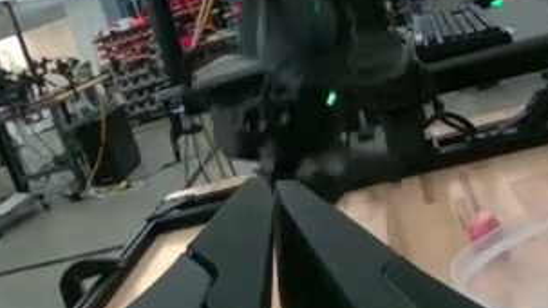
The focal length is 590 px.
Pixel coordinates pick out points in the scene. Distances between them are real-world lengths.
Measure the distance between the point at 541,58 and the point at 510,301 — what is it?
0.622 meters

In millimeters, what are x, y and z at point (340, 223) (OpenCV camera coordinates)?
(9, 10, 87)

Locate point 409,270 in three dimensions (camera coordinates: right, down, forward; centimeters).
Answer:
(1.6, 1.4, 7.2)

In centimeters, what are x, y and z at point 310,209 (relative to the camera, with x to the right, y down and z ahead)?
(0.5, 0.8, 9.1)

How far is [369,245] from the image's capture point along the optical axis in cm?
7.9

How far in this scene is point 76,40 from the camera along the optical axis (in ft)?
16.350

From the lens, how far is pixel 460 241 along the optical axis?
577 mm

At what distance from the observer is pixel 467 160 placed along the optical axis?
75.6 centimetres

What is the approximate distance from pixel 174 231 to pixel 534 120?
0.507 m

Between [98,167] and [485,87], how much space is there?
12.467 feet

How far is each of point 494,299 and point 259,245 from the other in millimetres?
438

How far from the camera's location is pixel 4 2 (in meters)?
4.826

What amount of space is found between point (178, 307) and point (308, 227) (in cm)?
2.8

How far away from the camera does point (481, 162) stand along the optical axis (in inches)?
29.11

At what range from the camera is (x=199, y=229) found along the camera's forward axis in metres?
0.851

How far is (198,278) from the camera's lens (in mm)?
69

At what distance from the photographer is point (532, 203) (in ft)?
1.966
